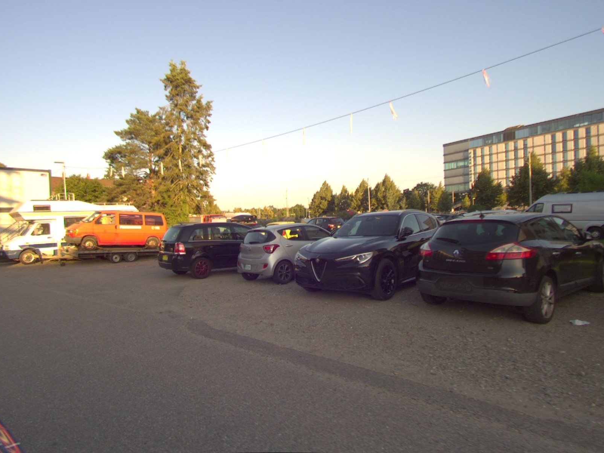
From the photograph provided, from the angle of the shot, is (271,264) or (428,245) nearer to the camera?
(428,245)

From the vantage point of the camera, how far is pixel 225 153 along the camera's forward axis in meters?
14.1

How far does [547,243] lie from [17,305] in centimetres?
959

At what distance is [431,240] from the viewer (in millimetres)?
5644

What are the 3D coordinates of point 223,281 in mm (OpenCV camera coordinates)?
(-2247, 1517, 10591)

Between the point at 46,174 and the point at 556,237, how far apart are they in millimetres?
30530

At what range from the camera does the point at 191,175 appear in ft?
139

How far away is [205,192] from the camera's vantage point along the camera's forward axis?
42934 mm

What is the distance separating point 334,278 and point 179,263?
18.4 ft

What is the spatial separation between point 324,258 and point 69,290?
707cm

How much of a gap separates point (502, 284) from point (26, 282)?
13.0 m

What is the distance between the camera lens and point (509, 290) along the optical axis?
4.93 m

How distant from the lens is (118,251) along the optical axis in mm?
17356

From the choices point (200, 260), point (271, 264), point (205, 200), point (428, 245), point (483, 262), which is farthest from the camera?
point (205, 200)

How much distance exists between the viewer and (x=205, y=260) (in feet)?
36.0

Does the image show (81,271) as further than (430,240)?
Yes

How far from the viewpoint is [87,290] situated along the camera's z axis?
948 centimetres

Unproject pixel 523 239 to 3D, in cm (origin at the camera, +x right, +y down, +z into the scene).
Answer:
(289, 17, 513)

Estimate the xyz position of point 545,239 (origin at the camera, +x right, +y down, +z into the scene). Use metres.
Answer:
(3.31, 0.17, 5.34)

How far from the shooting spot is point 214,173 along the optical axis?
42.4m

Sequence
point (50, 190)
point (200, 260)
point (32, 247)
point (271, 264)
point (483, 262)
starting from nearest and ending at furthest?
1. point (483, 262)
2. point (271, 264)
3. point (200, 260)
4. point (32, 247)
5. point (50, 190)

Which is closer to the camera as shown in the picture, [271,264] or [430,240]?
[430,240]

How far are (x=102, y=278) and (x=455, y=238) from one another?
36.3 ft
